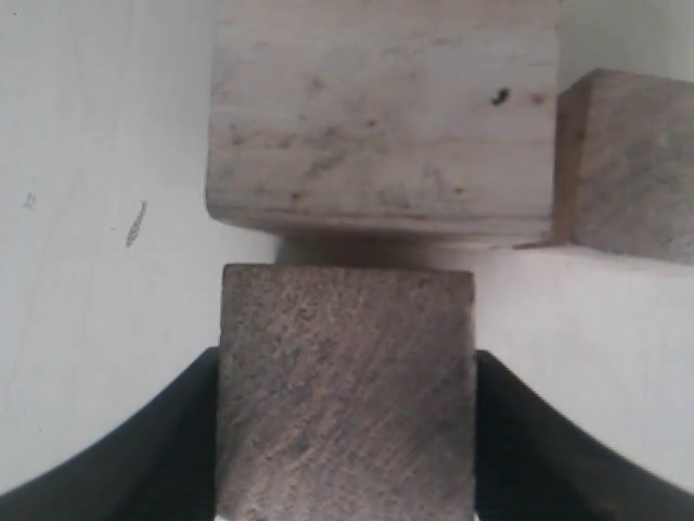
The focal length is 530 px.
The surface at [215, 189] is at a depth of 8.6 centimetres.
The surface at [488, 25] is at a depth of 8.6 centimetres.
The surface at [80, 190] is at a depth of 15.3 centimetres.
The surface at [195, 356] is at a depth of 14.9 centimetres.
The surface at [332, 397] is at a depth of 9.3 centimetres.
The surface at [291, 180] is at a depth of 8.5 centimetres.
